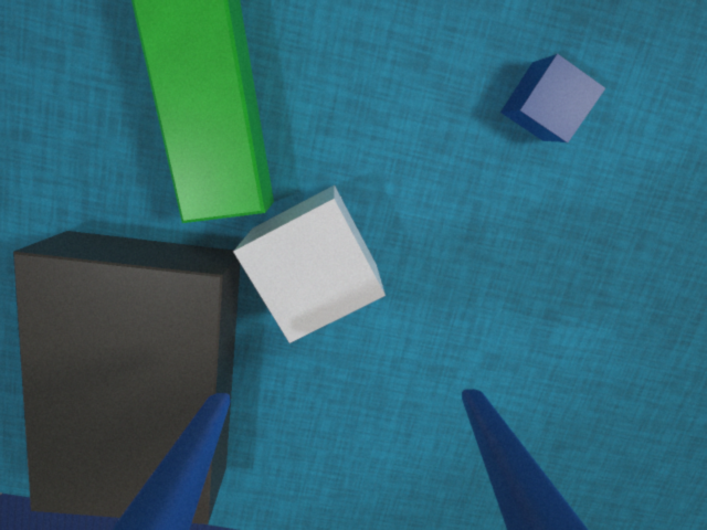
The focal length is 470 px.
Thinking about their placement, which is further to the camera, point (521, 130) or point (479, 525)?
point (479, 525)

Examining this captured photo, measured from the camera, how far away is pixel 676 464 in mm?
254

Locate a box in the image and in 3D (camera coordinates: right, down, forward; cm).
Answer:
[119, 363], at (-9.1, 3.9, 18.5)

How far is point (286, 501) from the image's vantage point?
25.2 cm

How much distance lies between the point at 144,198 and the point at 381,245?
0.347 ft

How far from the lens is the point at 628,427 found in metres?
0.247

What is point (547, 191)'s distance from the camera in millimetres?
210

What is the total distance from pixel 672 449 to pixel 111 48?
33.0 centimetres

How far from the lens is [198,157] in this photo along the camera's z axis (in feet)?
0.564

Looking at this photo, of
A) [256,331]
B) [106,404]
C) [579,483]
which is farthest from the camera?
[579,483]

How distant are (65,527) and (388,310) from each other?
156.0cm

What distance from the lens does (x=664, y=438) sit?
249 mm

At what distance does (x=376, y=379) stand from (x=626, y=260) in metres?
0.131

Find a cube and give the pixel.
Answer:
(552, 99)

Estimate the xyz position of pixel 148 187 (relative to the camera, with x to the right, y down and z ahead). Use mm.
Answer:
(-88, -34, 203)

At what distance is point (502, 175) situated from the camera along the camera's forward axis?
0.680 ft

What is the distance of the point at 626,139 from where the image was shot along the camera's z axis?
0.673 ft

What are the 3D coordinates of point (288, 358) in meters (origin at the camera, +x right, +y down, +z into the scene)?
(-0.031, 0.045, 0.228)

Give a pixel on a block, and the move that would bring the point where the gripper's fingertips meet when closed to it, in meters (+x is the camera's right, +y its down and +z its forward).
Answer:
(206, 106), offset (-0.050, -0.094, 0.029)

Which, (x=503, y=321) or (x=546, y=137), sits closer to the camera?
(x=546, y=137)
